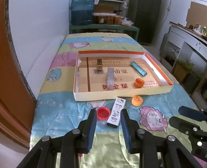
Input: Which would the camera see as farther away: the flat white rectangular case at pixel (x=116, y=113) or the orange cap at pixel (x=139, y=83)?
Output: Probably the orange cap.
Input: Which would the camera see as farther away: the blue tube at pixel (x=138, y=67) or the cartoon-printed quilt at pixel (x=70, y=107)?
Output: Probably the blue tube.
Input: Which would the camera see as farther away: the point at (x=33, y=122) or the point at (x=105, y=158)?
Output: Probably the point at (x=33, y=122).
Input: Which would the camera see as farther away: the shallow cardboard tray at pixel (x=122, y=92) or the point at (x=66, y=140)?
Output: Probably the shallow cardboard tray at pixel (x=122, y=92).
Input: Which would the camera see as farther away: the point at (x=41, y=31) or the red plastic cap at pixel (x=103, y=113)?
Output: Probably the point at (x=41, y=31).
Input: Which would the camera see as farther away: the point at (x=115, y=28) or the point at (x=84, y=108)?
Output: Probably the point at (x=115, y=28).
